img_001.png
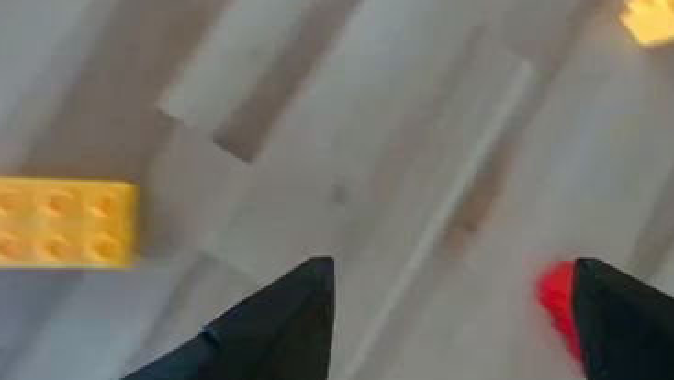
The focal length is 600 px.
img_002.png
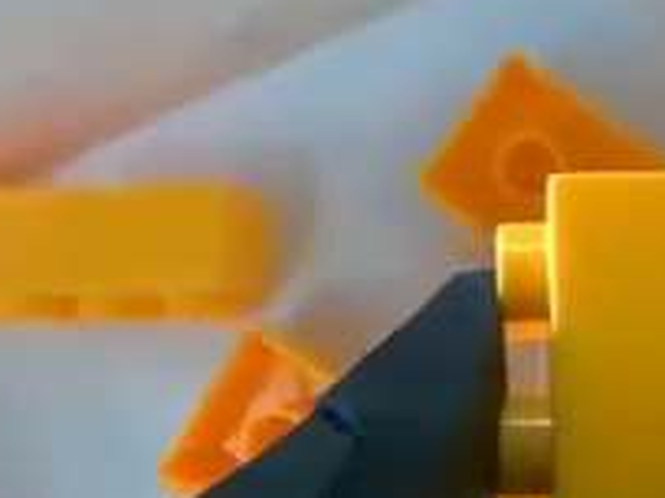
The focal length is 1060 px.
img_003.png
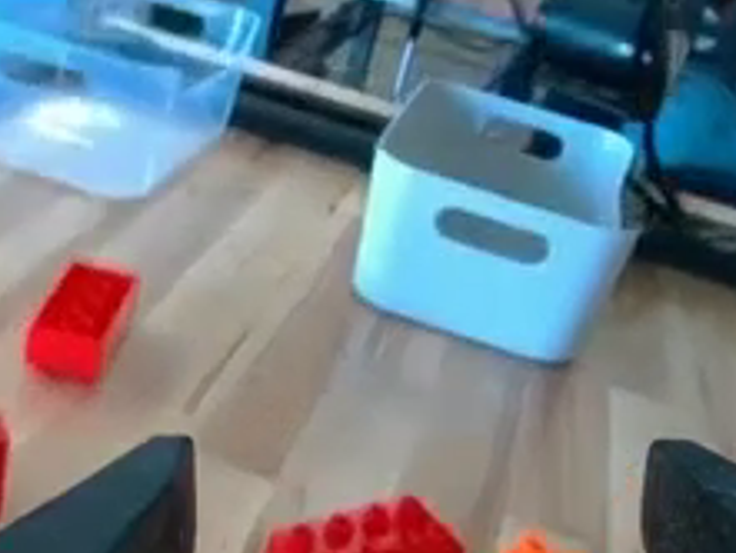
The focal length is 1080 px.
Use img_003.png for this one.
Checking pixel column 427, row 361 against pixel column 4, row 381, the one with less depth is pixel column 4, row 381.
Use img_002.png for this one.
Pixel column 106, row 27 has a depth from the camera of 19.6 cm.
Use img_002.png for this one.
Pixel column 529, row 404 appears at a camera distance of 9.1 cm.
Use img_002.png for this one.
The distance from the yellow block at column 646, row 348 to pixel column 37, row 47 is 13.8 cm.
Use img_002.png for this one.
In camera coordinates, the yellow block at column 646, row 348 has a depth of 8.8 cm.
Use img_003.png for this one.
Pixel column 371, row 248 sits 55.5 cm from the camera.
